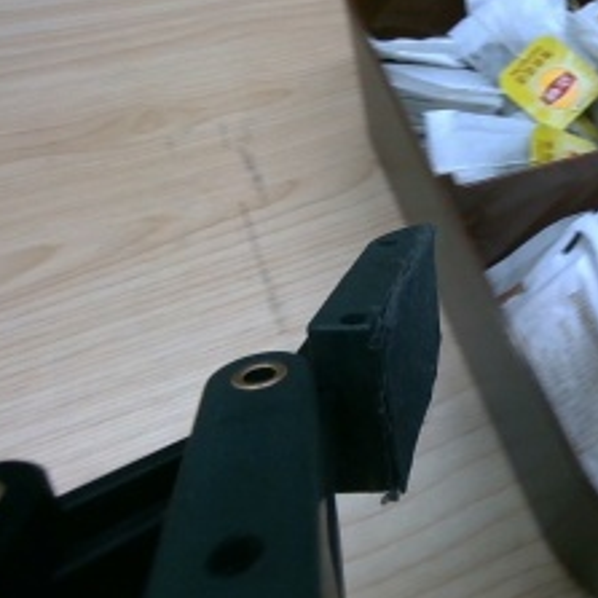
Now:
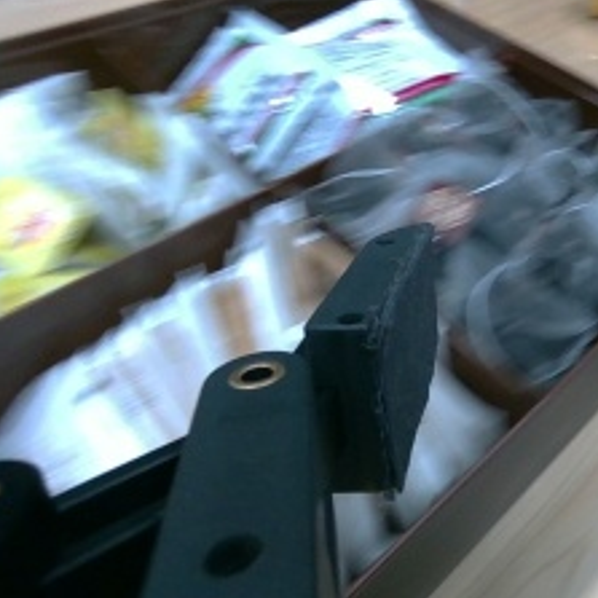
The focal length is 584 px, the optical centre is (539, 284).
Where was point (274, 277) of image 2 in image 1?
out of view
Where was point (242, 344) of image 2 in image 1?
out of view
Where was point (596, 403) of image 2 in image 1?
out of view
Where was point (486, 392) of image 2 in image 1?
out of view
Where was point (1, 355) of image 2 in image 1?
[546, 191]
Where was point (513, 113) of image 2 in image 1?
out of view
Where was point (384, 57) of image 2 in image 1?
out of view
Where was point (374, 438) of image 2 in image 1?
on the gripper
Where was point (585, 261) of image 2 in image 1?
out of view
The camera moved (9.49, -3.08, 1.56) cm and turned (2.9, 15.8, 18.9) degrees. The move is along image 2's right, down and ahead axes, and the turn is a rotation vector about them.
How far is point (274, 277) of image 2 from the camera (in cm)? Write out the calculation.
Match in image 1: out of view, so can't triangulate
Estimated depth: about 17.8 cm
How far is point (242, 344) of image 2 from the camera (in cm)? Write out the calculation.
Match in image 1: out of view, so can't triangulate
Estimated depth: about 16.7 cm
